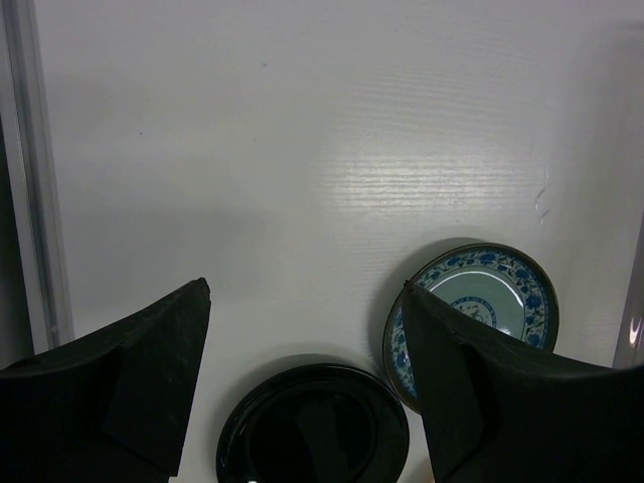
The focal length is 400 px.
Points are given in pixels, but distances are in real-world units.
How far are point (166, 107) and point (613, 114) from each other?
33.4 cm

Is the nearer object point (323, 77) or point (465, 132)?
point (323, 77)

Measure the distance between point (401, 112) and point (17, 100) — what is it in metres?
0.243

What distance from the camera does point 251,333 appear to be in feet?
0.946

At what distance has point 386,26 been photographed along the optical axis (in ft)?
0.866

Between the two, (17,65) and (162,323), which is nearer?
(162,323)

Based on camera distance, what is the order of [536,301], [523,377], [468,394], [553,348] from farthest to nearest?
[553,348] > [536,301] > [468,394] > [523,377]

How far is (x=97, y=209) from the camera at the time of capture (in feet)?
0.830

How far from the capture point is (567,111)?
30.0 cm

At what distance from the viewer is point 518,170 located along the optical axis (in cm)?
30.2

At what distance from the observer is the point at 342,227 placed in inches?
11.24

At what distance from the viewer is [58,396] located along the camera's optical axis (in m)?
0.062

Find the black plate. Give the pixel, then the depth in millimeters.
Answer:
(312, 428), 301 millimeters

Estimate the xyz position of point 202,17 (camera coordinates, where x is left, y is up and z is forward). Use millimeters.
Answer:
(77, 139, 243)

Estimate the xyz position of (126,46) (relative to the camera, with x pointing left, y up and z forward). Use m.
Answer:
(0.122, 0.119, 0.238)

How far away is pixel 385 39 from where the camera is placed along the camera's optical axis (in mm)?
265

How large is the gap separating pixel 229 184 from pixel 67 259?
116 millimetres

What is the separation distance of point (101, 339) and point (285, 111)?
207 mm
